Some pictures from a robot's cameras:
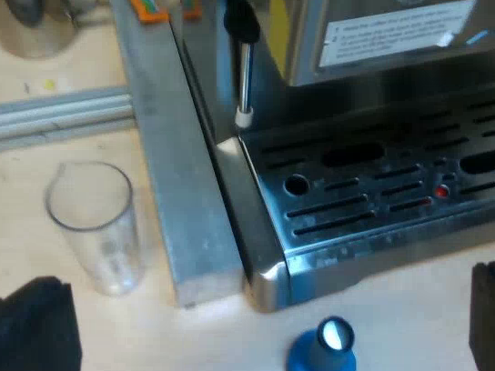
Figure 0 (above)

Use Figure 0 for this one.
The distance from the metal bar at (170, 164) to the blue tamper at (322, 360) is 0.190 m.
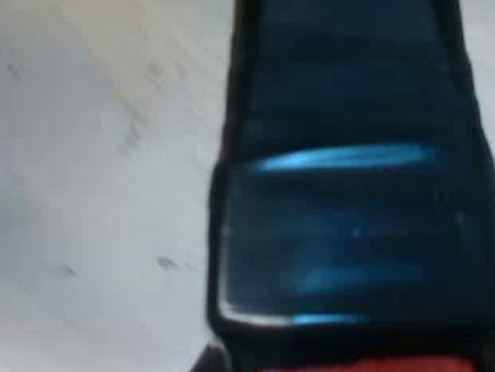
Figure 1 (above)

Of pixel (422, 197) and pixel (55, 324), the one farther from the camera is pixel (55, 324).
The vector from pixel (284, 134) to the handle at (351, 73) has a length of 0.009 m.
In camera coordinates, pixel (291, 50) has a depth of 0.094 m.
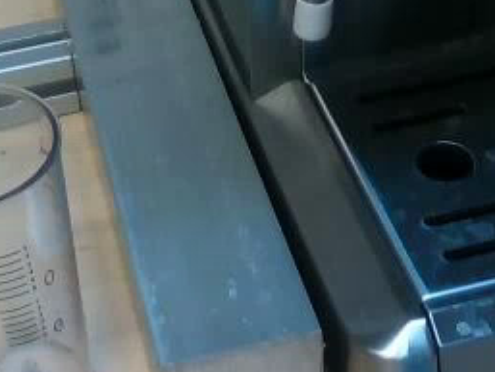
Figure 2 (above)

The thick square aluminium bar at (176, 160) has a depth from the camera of 0.408 m.
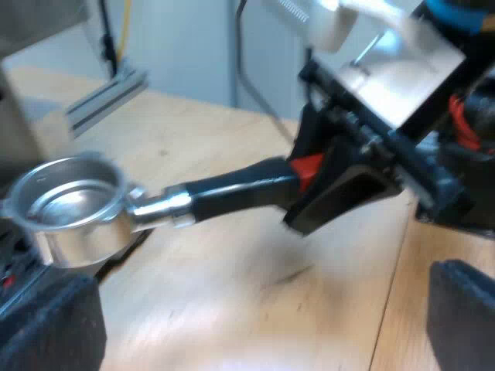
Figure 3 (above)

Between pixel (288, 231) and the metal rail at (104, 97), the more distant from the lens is the metal rail at (104, 97).
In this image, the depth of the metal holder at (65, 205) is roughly 0.267 m.
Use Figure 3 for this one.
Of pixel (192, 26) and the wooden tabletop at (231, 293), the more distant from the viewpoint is pixel (192, 26).
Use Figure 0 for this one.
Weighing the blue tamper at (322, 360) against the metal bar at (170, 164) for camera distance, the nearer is the blue tamper.
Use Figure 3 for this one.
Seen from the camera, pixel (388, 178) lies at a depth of 0.264 m.
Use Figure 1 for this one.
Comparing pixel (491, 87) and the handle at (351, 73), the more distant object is pixel (491, 87).
